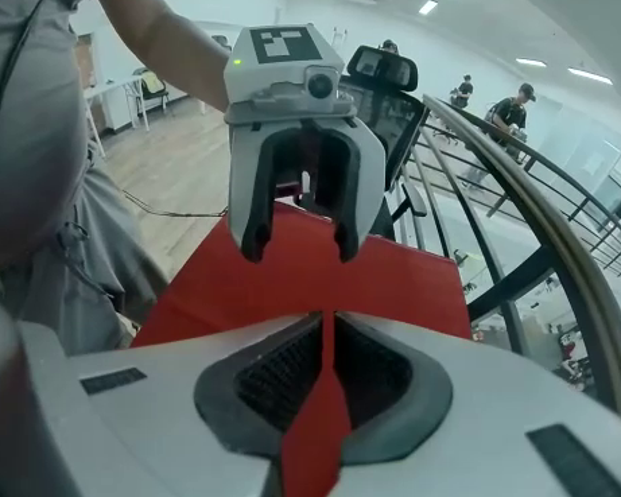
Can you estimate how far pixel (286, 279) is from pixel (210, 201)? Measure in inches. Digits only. 64.1
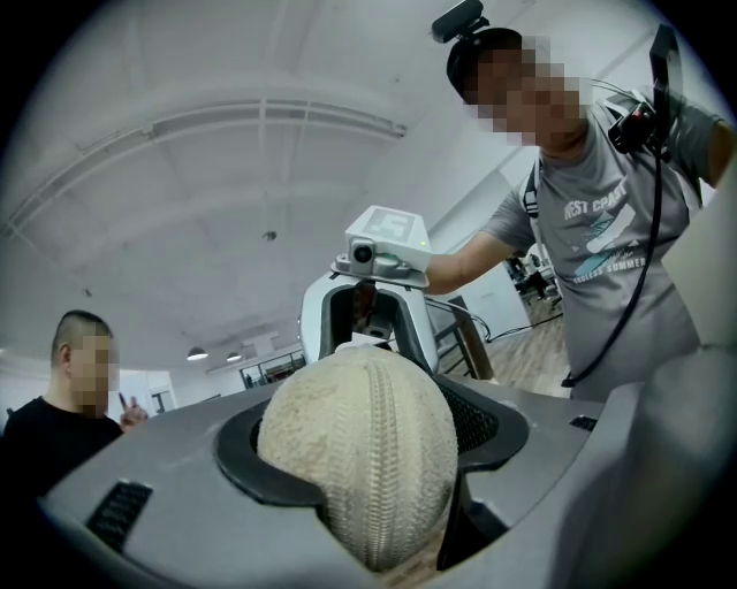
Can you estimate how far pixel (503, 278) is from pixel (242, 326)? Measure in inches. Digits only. 357.0
